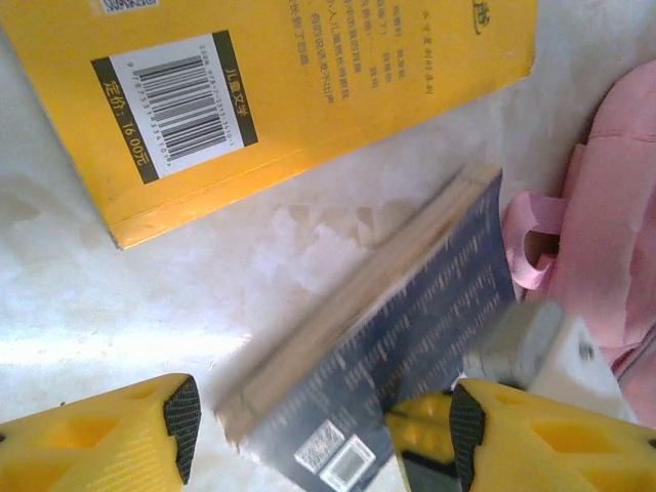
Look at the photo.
**Suppose the barcode at (x=174, y=103) is dragged straight away from the blurred book at (x=410, y=328). Which way does it move in the camera's view, left or right?**
Left.

**If the blurred book at (x=410, y=328) were knocked directly away from the barcode at (x=174, y=103), would it slide toward the left or right edge of the picture?**
Right.

**Which is safer from a crop that removes the bottom part of the photo, the blurred book at (x=410, y=328) or the barcode at (x=174, y=103)?**
The barcode.

